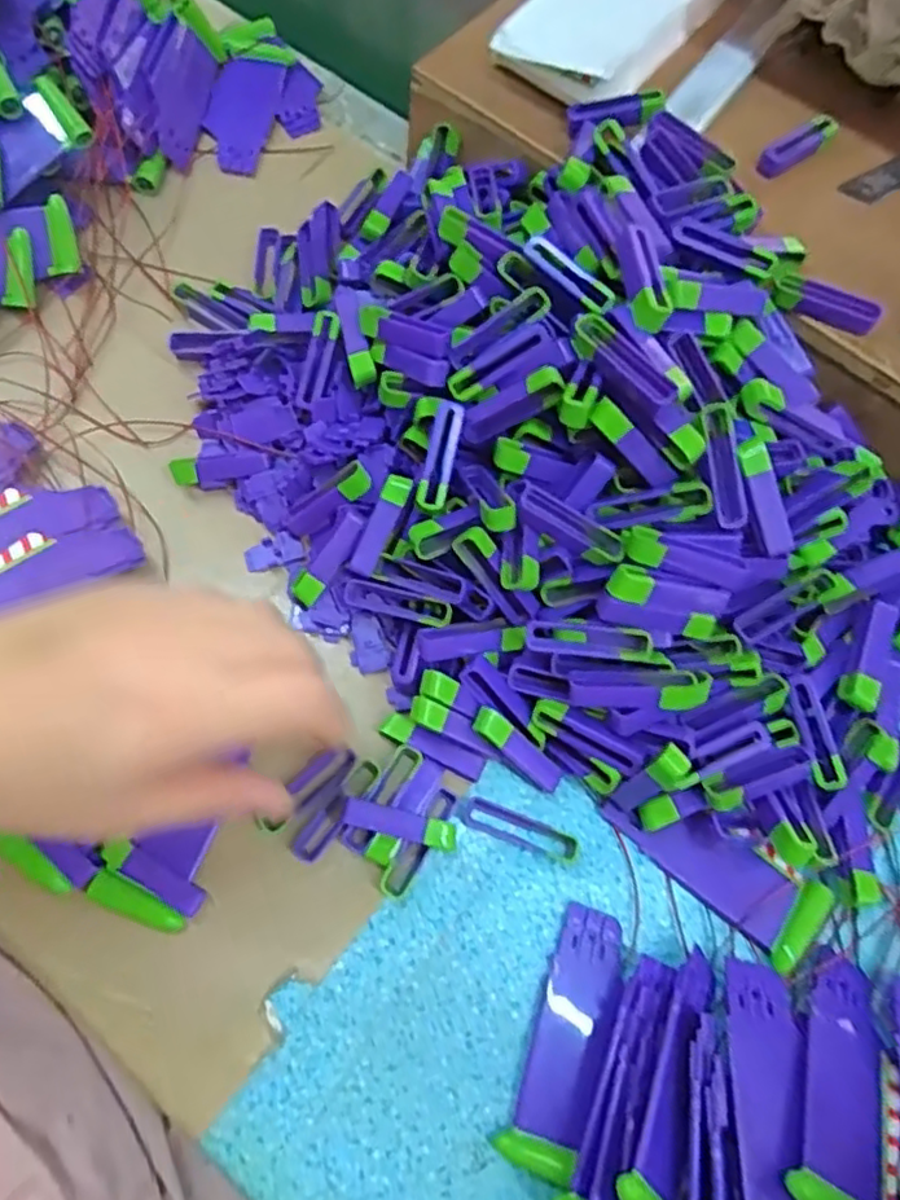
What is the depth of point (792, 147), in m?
0.362
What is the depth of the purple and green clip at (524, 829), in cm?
30.9
